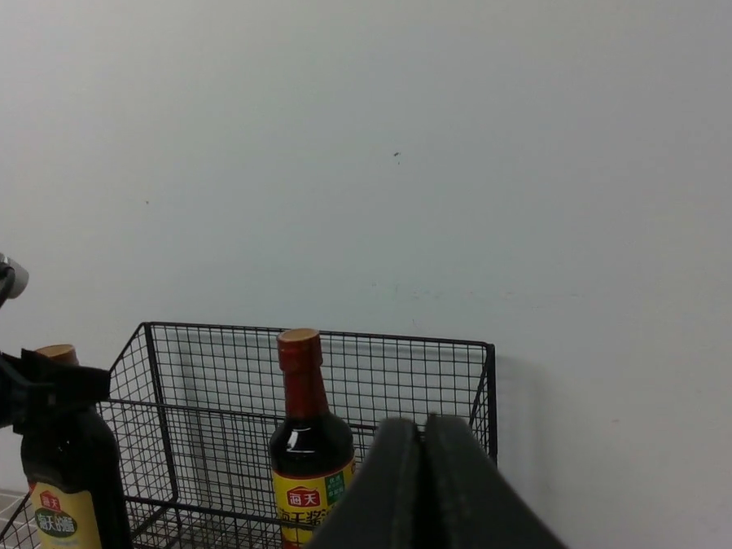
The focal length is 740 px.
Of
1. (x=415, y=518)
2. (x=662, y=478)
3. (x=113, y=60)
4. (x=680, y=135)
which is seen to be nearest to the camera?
(x=415, y=518)

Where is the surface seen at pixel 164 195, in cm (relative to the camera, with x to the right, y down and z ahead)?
(-19.8, -7.8, 73.5)

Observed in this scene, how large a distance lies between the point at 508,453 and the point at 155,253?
400mm

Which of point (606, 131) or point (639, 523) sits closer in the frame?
point (606, 131)

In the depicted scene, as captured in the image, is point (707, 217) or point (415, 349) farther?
point (415, 349)

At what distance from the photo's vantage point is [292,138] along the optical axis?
66.7cm

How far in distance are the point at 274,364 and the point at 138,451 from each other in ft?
0.610

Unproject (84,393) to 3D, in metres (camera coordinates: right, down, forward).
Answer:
(-0.201, 0.086, 0.539)

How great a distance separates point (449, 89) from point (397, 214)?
0.117m

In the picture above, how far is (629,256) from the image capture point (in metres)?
0.586

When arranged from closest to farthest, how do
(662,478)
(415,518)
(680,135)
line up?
(415,518) < (680,135) < (662,478)

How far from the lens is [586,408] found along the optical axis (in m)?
0.635

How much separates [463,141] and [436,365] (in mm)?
206

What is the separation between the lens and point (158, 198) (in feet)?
2.423

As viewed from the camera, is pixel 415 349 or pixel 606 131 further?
pixel 415 349

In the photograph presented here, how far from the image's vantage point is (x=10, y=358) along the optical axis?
0.511 metres

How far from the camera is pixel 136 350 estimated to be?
0.785 m

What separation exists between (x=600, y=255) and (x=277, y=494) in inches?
12.49

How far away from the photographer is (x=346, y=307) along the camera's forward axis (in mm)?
696

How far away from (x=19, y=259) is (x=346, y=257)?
1.280 ft

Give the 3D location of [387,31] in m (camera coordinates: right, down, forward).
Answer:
(0.018, -0.199, 0.608)

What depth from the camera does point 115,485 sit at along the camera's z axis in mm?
573

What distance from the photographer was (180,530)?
2.612 feet
